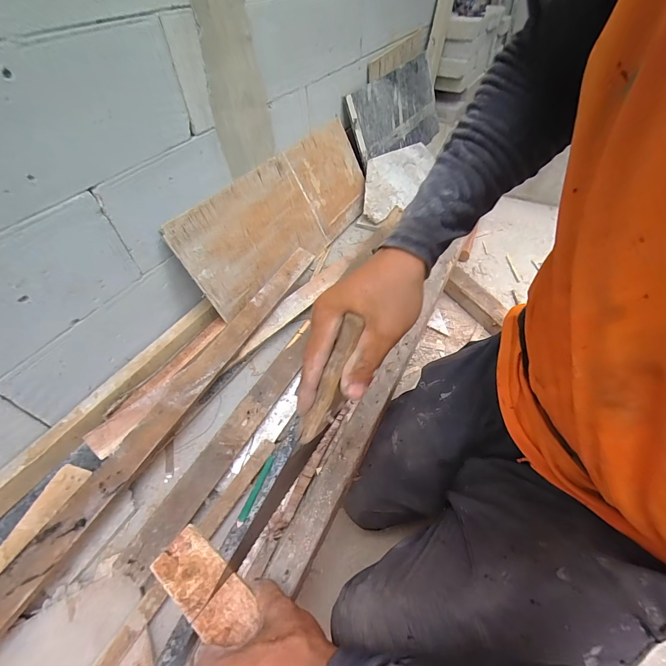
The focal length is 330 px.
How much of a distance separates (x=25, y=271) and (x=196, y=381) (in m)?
0.341

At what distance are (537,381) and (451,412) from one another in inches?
5.98

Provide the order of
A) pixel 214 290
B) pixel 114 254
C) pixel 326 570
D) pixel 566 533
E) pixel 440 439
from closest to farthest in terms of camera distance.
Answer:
pixel 566 533 < pixel 440 439 < pixel 326 570 < pixel 114 254 < pixel 214 290

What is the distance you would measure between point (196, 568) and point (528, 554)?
338mm

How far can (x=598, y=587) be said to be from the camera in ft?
0.937

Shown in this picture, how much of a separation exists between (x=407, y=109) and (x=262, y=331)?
1.209 metres

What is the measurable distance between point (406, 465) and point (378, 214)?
0.954m

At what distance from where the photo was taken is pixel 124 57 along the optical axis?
57.8 centimetres

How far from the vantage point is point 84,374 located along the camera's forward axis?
27.57 inches

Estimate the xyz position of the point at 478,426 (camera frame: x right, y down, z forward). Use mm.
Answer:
(199, 127, 450)

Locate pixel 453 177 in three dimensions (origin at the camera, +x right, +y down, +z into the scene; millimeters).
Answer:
(100, -129, 274)

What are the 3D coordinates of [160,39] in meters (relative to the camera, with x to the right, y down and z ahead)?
(-0.322, -0.547, 0.616)

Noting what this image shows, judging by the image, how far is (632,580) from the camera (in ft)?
0.936

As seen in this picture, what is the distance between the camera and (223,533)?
24.33 inches

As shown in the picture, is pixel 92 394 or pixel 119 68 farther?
pixel 92 394

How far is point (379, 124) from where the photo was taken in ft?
4.258

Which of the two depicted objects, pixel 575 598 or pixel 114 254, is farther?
pixel 114 254

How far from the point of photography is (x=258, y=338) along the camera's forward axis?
2.763ft

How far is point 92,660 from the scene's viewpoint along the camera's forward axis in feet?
1.597

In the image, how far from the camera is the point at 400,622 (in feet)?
0.969

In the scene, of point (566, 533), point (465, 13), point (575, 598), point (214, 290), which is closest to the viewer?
point (575, 598)

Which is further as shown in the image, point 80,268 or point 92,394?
point 92,394

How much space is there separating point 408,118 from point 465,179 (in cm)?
142.4
